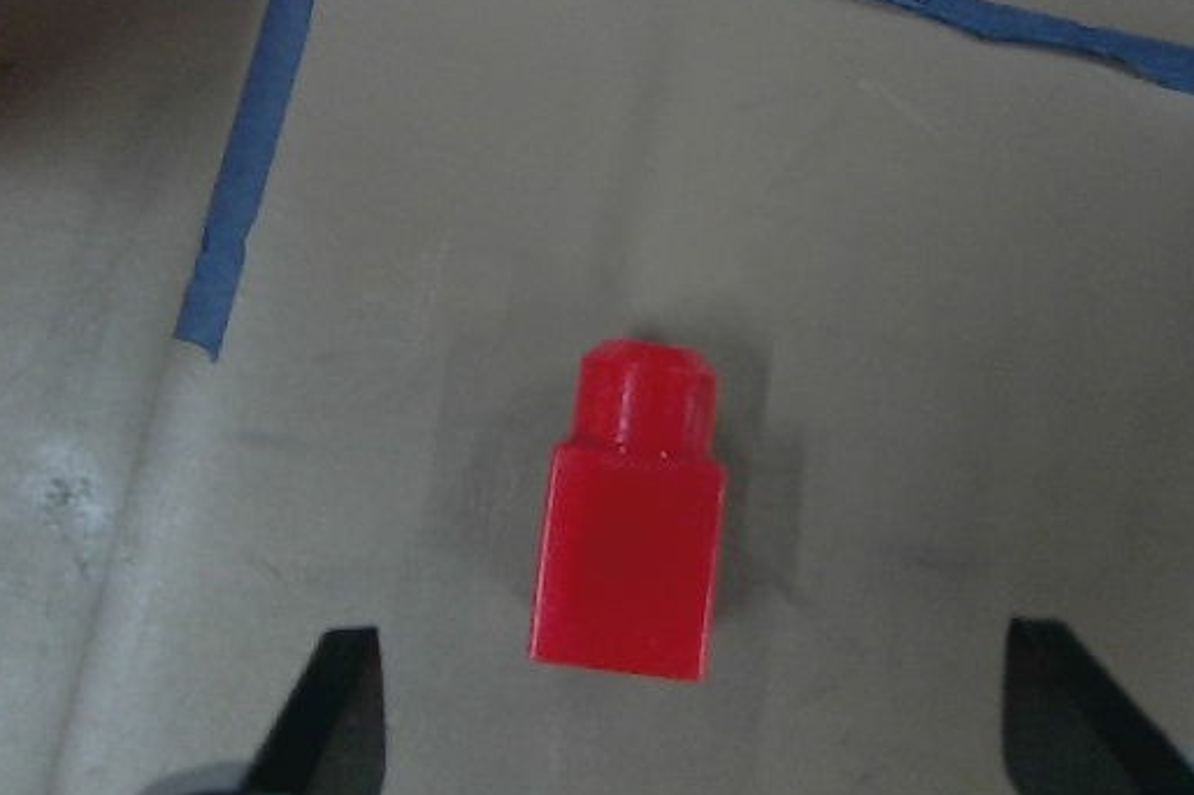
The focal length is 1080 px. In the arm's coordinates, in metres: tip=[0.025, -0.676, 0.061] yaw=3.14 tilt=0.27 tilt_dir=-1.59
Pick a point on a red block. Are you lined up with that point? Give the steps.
Red block: pixel (628, 573)
Going straight down, the gripper lands at: (677, 623)
Gap right in the image ≈ -0.008 m
Gap up in the image ≈ 0.009 m
Image right, in the arm's axes = (cos(yaw), sin(yaw)) = (cos(3.14), sin(3.14)) = (-1.000, 0.002)
Image up, in the arm's axes = (-sin(yaw), cos(yaw)) = (-0.002, -1.000)
Move = gap right × image right + gap up × image up = -0.008 × (-1.000, 0.002) + 0.009 × (-0.002, -1.000) = (0.008, -0.009) m
Goal = tip + move = (0.025, -0.676) + (0.008, -0.009) = (0.033, -0.685) m
Length of the move = √(0.008² + (-0.009)²) = 0.012 m
Lined up (within 0.02 m)? 0.012 < 0.02, so yes
